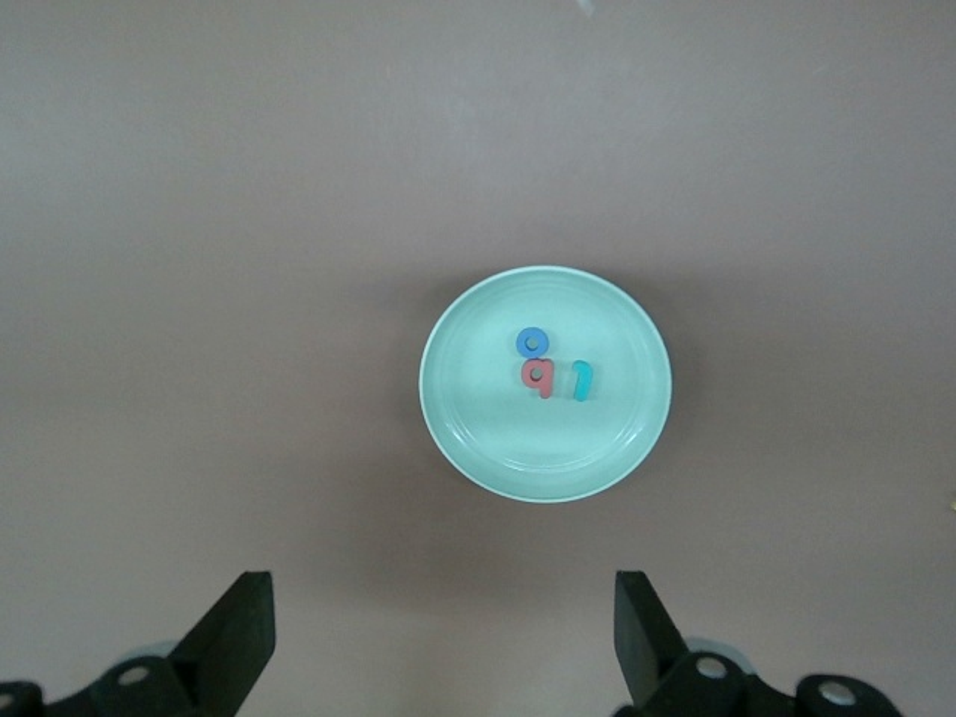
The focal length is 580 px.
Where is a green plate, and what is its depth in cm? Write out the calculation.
Position in the image: (529, 447)
Edge pixels: (420, 383), (669, 383)
Size in the image = 669 − 420 = 249 px
Real size ≈ 19.4 cm
Distance from the camera = focal length × real size ÷ size in the image = 580 × 19.4 ÷ 249 = 45.2 cm
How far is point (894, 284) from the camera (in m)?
0.430
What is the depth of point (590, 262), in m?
0.448
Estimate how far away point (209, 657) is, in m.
0.116
